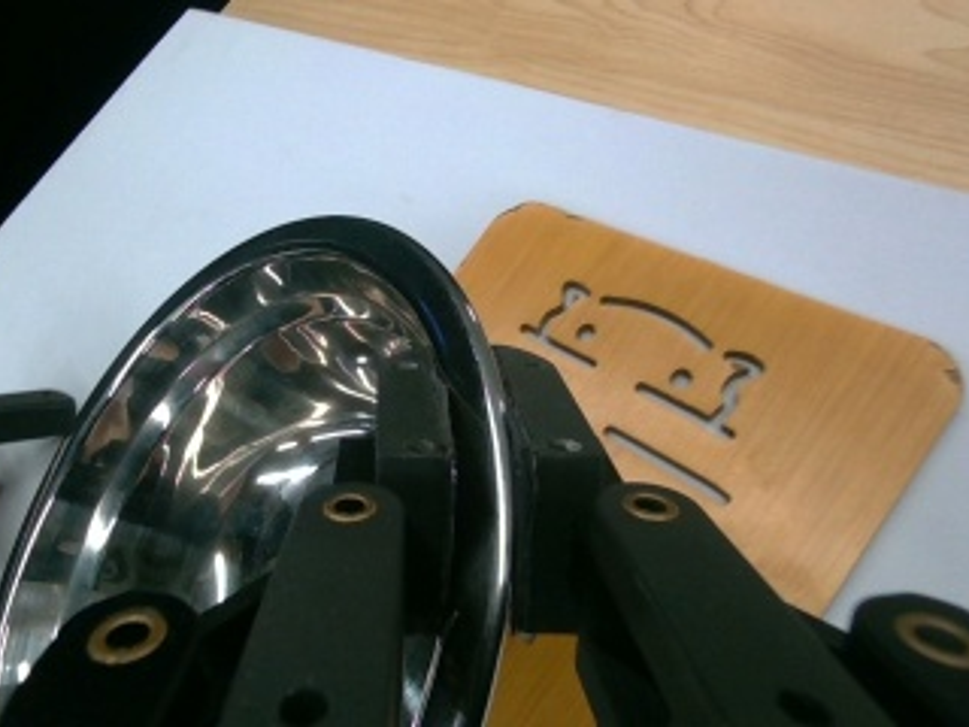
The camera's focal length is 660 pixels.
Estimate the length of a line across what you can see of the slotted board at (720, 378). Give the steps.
Actual size ≈ 14.1 cm
Edge pixels: (491, 225), (897, 496)
Size in pixels = √((897 − 491)² + (496 − 225)²) = 488 px
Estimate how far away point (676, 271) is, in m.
0.193
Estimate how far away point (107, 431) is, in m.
0.183
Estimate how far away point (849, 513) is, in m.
0.148
